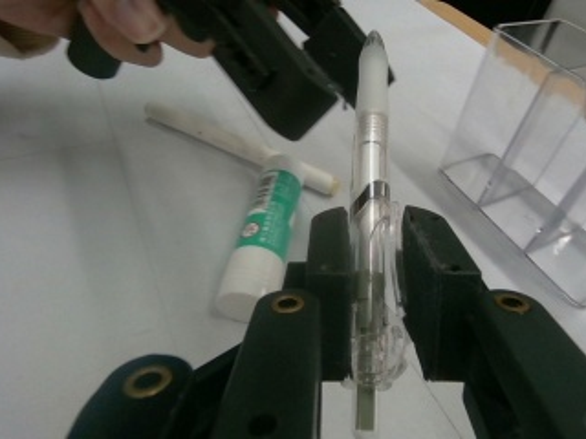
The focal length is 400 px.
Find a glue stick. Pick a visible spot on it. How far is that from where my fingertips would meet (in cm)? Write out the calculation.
Where the fingertips would meet: at (371, 242), depth ≈ 11.2 cm
Glue stick: at (253, 278), depth ≈ 17.1 cm
Ahead = object depth - fingertip depth = 17.1 - 11.2 = 5.9 cm
Right of the fingertips ≈ -4.6 cm
Down from the fingertips ≈ 1.9 cm
Distance = √(ahead² + right² + down²) = √(5.9² + (-4.6)² + 1.9²) = 7.7 cm
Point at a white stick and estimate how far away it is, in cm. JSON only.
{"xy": [185, 123], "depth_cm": 26.4}
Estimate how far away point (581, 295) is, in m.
0.213
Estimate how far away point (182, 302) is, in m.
0.186
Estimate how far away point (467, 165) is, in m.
0.257
